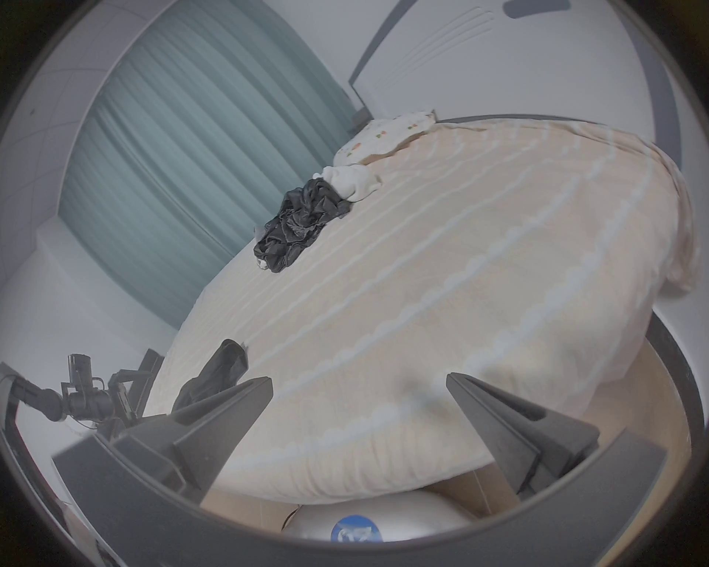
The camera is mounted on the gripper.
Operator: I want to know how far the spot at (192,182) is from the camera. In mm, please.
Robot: around 1216mm
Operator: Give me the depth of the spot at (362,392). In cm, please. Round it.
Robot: around 16cm
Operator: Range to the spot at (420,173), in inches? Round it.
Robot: around 15in
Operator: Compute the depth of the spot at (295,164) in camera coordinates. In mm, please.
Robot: around 1382mm
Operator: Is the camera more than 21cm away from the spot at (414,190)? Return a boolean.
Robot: true
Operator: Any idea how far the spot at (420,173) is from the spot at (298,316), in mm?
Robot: around 400mm
